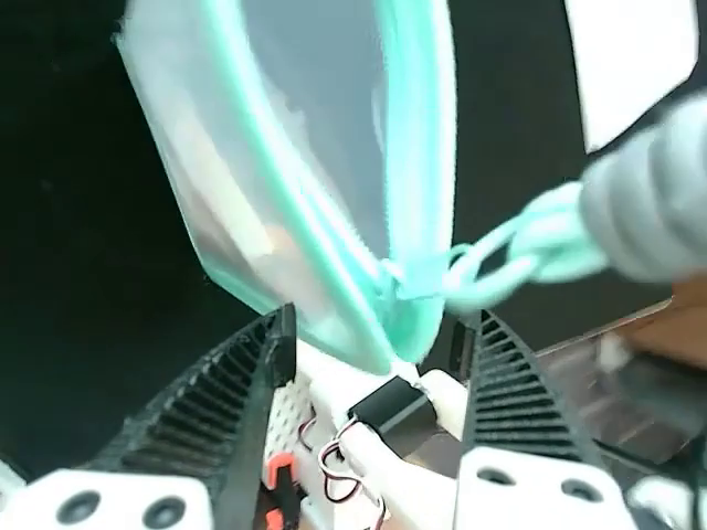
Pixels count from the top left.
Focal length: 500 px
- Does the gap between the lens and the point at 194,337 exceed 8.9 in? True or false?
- True.
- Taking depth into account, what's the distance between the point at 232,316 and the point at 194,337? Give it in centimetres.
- 2.7 cm.
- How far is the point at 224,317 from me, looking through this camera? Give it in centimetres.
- 33.2 cm.
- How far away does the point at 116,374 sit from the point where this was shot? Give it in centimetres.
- 31.2 cm.
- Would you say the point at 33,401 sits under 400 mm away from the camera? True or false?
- True.
